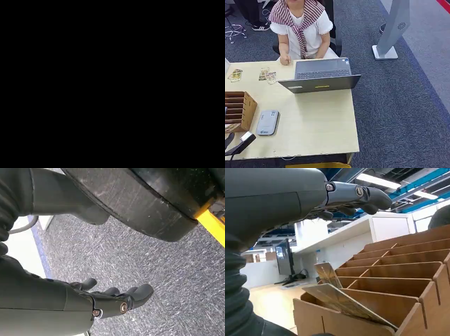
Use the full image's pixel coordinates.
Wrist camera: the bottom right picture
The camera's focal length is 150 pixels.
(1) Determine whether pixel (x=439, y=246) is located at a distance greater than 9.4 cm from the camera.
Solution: yes
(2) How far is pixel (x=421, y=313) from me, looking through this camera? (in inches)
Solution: roughly 3.9 in
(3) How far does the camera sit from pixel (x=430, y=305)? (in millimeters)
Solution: roughly 106 mm
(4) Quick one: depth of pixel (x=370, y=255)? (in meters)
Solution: roughly 0.268 m
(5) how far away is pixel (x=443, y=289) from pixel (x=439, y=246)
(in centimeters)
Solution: roughly 7.7 cm
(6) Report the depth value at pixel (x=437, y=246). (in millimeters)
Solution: roughly 177 mm
